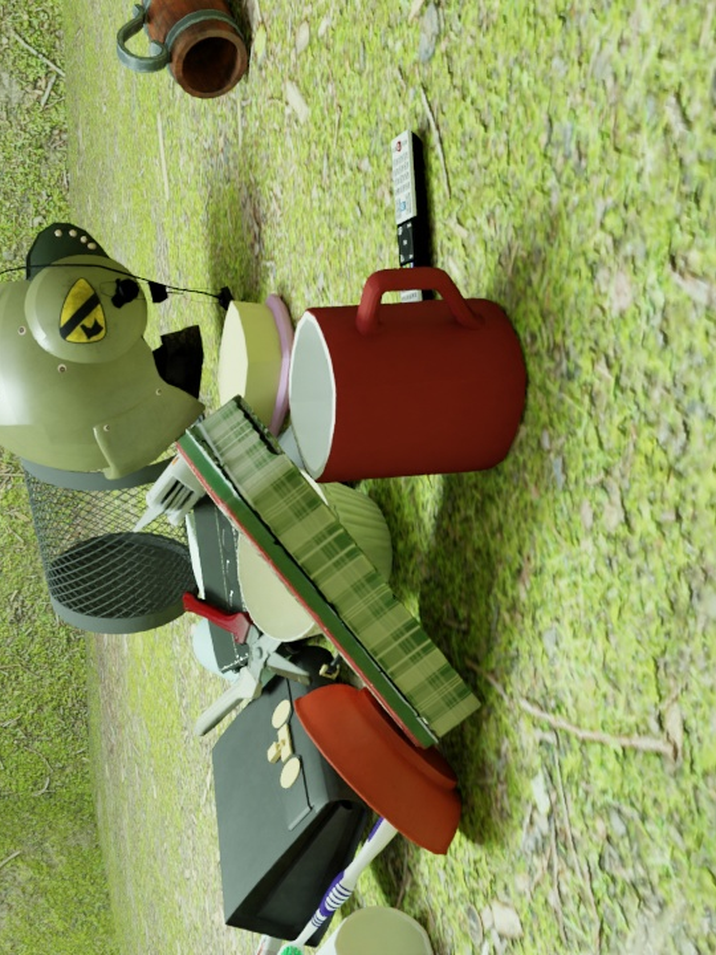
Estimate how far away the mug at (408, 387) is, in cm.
61.1
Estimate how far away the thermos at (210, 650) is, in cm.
112.6
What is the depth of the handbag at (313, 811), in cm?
88.3
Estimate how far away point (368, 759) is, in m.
0.69
